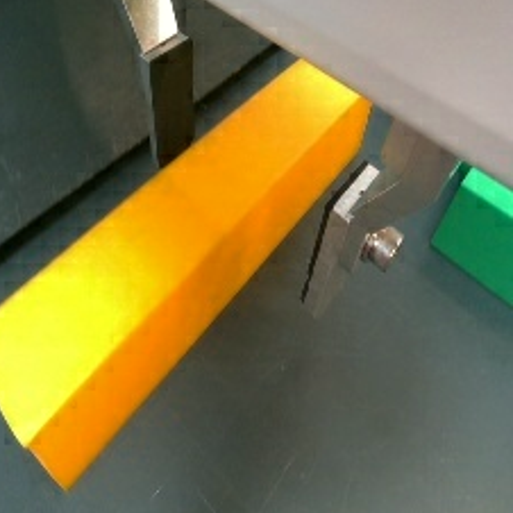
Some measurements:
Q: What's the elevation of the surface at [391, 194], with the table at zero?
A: approx. 6.6cm
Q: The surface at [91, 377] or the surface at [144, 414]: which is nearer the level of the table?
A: the surface at [144, 414]
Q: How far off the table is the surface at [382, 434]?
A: approx. 0.0cm
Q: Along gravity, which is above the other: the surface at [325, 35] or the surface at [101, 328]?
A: the surface at [325, 35]
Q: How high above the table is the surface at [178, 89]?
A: approx. 4.6cm
